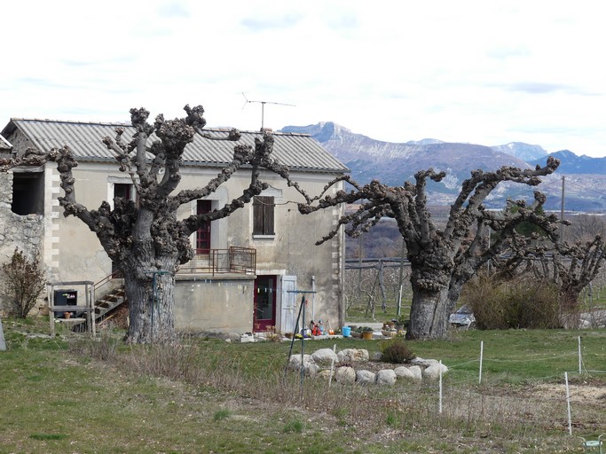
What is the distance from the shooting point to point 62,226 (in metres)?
30.5

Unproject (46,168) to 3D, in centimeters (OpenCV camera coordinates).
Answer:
(-851, -196, 3002)

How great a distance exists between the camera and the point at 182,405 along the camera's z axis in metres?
14.3

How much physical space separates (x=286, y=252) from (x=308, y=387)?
20205mm

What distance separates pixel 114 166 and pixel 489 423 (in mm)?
21034

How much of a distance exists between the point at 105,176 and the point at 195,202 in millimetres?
3638

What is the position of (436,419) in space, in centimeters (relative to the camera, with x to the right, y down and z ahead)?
(199, 288, 1348)

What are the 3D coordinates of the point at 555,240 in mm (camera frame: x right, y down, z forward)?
(7526, 409, 26906)

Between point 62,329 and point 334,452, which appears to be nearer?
point 334,452

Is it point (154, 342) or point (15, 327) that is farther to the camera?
point (15, 327)

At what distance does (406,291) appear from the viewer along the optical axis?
59.2m

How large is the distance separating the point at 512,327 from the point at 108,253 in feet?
55.1

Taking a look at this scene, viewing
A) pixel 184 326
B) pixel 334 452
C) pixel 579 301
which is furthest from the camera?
pixel 579 301

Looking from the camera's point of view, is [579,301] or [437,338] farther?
[579,301]

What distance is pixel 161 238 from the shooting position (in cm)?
2169

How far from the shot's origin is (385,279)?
196 ft

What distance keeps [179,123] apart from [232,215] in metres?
12.9

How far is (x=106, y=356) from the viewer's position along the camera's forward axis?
61.5 feet

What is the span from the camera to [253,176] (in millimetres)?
22562

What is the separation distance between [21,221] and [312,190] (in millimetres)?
11422

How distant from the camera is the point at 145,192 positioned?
70.0 ft

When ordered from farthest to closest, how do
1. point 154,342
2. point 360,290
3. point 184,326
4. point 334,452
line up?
1. point 360,290
2. point 184,326
3. point 154,342
4. point 334,452

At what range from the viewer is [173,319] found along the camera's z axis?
22.2 meters
